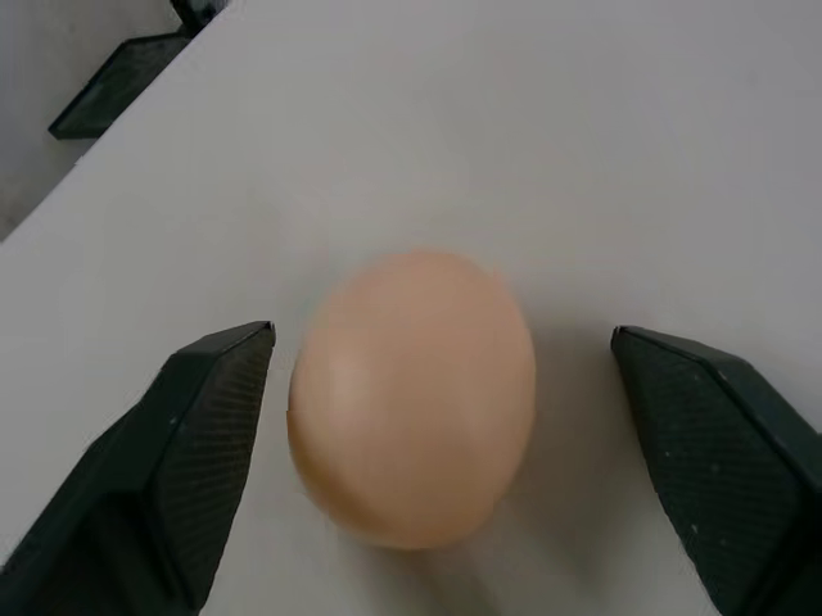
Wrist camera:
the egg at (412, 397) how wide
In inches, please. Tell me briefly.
Edge to edge, the egg at (412, 397) spans 1.6 inches.
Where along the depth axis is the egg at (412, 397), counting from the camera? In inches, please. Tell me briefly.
In camera coordinates, the egg at (412, 397) has a depth of 3.0 inches.
